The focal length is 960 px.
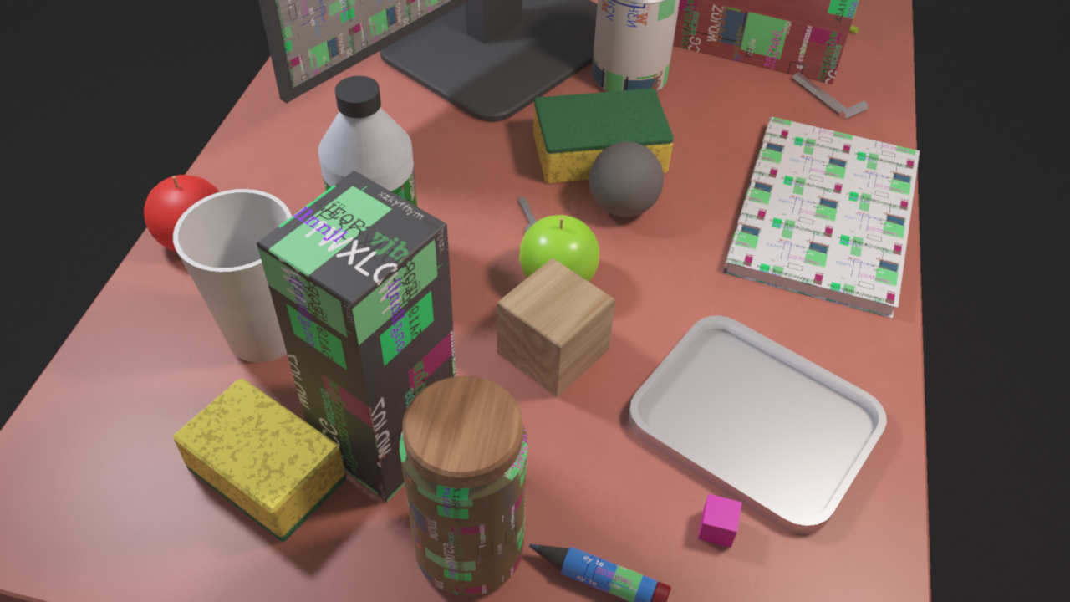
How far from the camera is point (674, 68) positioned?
958mm

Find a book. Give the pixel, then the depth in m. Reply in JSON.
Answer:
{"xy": [827, 216], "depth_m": 0.804}

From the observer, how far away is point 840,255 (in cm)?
77.5

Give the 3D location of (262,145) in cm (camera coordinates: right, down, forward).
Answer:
(-24.6, -14.0, 86.6)

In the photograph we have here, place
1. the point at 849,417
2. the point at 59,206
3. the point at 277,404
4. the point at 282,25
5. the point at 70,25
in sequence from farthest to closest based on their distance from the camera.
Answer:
1. the point at 70,25
2. the point at 59,206
3. the point at 282,25
4. the point at 849,417
5. the point at 277,404

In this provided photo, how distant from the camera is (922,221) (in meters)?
2.111

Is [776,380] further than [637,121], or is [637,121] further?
[637,121]

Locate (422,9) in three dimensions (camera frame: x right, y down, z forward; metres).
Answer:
(-0.099, -0.257, 0.849)

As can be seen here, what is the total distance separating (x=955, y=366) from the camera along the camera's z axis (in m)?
1.851

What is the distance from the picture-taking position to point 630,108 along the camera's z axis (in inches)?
33.47

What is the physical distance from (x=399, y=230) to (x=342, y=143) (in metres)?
0.172

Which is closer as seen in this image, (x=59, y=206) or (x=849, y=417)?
(x=849, y=417)

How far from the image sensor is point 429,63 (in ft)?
3.073

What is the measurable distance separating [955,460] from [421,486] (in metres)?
1.466

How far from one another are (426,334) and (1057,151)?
86.01 inches

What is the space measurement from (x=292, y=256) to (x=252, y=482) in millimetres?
172

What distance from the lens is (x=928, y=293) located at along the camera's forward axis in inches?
77.65

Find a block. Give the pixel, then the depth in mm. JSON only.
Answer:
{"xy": [554, 326], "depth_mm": 660}

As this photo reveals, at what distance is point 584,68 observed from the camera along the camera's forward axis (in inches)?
37.59
